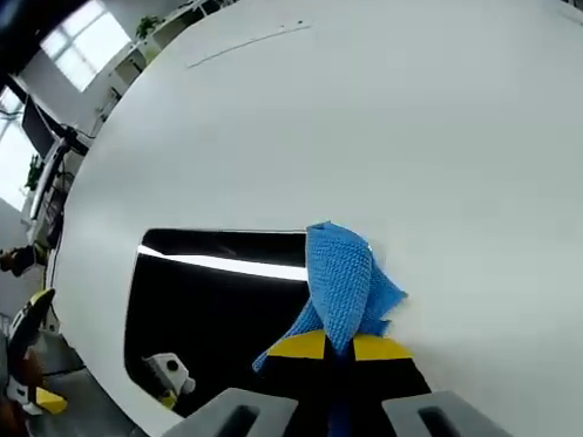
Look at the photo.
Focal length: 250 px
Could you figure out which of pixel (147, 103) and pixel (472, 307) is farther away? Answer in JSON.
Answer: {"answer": "pixel (147, 103)"}
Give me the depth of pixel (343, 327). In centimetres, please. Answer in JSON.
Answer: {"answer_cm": 8.8}
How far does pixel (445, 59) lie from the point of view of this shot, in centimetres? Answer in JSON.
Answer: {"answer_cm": 18.1}
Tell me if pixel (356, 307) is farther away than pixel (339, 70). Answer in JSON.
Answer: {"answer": false}
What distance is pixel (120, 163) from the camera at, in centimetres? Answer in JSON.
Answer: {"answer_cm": 35.2}
